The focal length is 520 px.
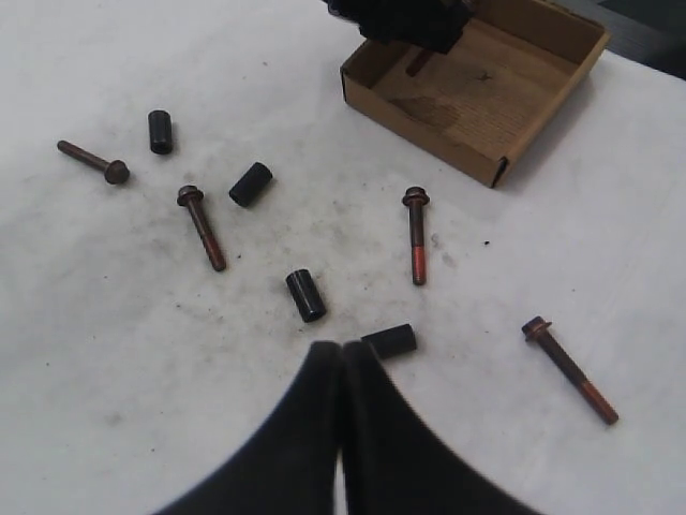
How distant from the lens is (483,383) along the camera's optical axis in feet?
1.124

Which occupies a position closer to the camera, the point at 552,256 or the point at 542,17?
the point at 552,256

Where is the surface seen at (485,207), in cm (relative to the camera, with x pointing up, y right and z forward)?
(2.1, 10.7, 40.1)

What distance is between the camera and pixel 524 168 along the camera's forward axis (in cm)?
41.4

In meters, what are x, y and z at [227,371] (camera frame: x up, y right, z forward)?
(-0.093, -0.079, 0.357)

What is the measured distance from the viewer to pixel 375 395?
3.59 inches

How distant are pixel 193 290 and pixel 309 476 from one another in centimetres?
33.6

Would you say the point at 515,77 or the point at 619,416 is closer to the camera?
the point at 619,416

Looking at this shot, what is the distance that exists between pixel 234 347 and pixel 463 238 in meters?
0.183

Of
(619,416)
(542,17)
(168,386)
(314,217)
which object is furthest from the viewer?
(542,17)

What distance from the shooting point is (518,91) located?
0.445 m

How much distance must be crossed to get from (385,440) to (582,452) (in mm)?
297

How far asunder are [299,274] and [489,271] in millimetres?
135

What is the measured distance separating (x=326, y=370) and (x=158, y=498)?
285 mm

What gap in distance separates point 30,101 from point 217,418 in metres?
0.344

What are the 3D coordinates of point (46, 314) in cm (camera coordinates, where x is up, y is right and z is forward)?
(-5.8, -21.7, 38.6)

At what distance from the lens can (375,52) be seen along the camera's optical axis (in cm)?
44.3

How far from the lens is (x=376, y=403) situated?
0.088 m

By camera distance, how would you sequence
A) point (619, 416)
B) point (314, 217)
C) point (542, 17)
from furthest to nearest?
point (542, 17) → point (314, 217) → point (619, 416)

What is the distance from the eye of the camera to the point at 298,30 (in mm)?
500

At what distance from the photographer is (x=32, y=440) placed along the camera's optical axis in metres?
0.346

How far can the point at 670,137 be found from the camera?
417 mm

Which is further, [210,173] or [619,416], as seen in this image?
[210,173]
